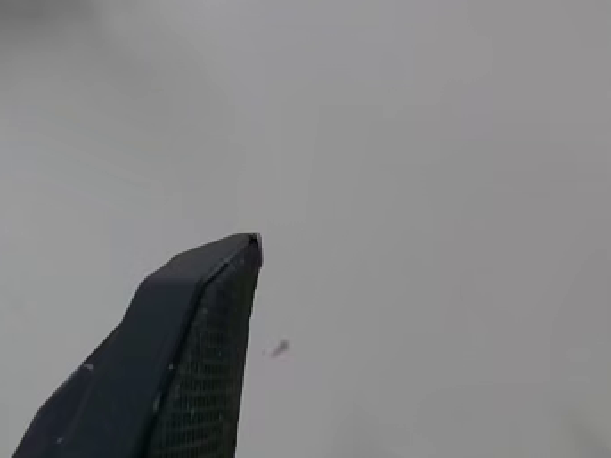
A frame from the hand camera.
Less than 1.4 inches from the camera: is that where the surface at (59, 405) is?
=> No.
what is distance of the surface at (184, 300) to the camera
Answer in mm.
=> 76 millimeters.
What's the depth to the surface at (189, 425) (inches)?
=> 3 inches.
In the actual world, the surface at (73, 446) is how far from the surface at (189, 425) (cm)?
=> 1 centimeter.
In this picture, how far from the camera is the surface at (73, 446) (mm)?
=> 63 millimeters.
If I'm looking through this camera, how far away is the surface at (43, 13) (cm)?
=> 34 centimeters.
